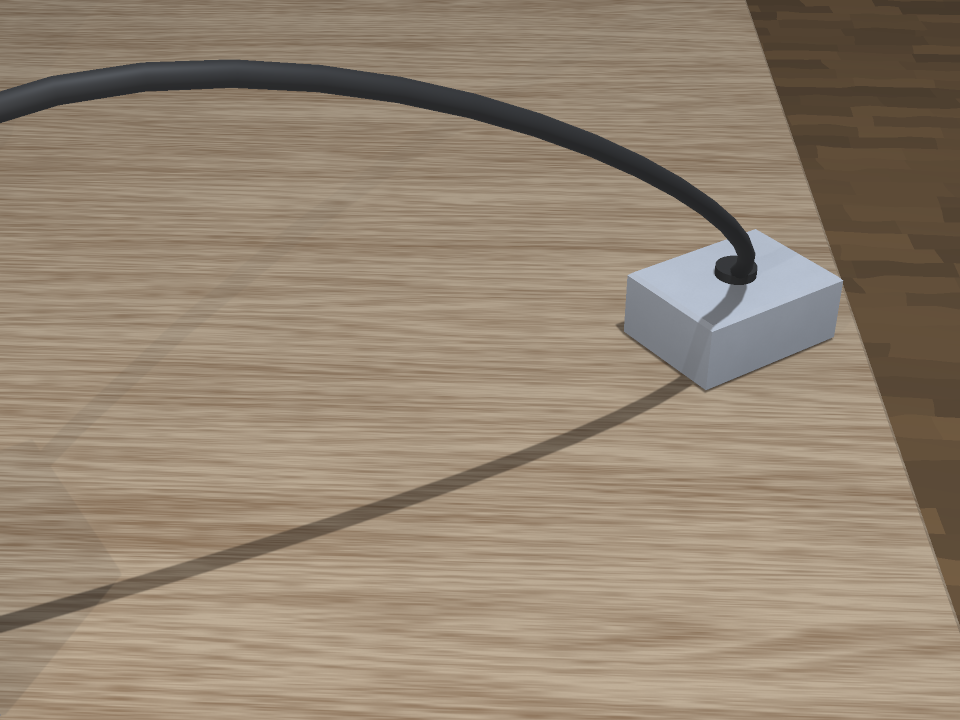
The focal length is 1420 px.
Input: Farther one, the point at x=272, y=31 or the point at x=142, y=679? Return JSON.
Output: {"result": "point at x=272, y=31"}
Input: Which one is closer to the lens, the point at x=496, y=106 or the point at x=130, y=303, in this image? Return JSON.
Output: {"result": "point at x=496, y=106"}
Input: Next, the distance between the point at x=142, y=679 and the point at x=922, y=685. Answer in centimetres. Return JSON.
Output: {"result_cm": 29.4}
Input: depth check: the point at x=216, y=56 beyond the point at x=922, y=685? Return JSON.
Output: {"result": true}
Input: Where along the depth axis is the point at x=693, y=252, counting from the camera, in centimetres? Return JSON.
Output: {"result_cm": 73.4}
